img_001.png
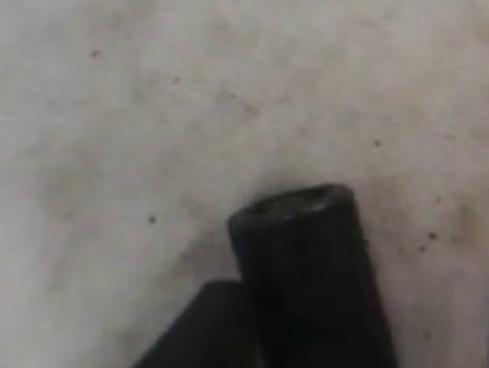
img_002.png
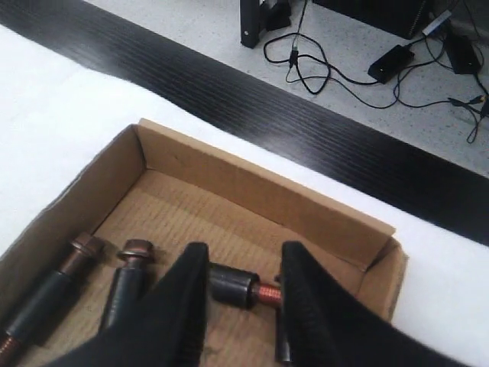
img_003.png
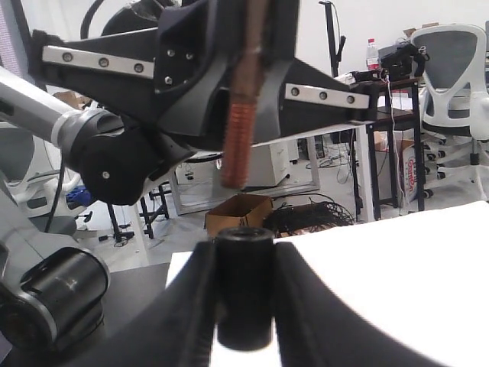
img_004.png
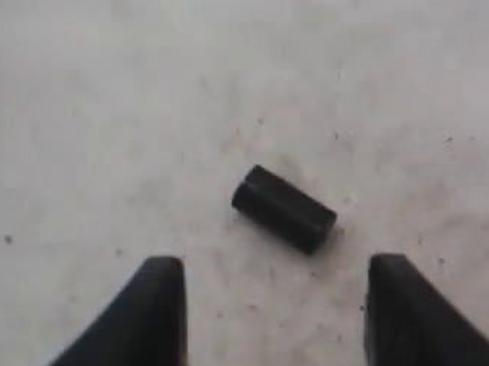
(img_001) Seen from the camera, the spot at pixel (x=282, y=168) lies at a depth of 13.2 centimetres.
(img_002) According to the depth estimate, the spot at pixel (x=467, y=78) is 125.8 centimetres from the camera.
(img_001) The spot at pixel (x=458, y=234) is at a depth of 13.3 centimetres.
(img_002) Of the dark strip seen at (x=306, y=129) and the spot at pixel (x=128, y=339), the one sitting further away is the dark strip seen at (x=306, y=129).
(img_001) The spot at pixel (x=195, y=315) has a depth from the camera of 10.6 centimetres.
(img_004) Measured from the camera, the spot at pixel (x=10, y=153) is 29.6 centimetres away.
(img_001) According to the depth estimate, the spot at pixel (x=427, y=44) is 13.0 centimetres from the camera.
